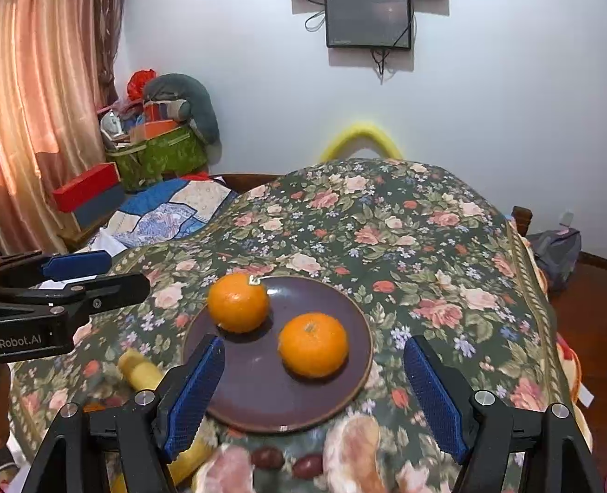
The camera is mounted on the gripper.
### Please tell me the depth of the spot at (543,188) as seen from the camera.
112.0 cm or so.

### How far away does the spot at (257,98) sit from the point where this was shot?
About 145.1 cm from the camera.

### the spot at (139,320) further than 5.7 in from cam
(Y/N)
Y

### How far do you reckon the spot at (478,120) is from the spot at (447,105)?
Around 17.3 cm, point to point.

